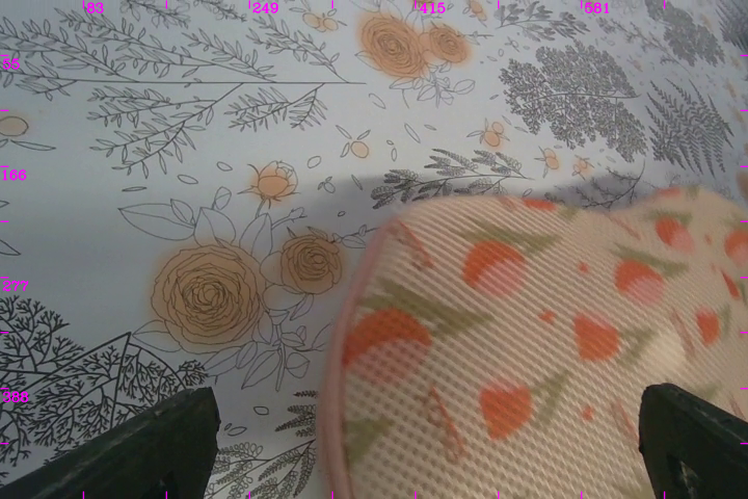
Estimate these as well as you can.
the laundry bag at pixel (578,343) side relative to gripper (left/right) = Right
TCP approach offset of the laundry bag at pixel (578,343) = 0.066 m
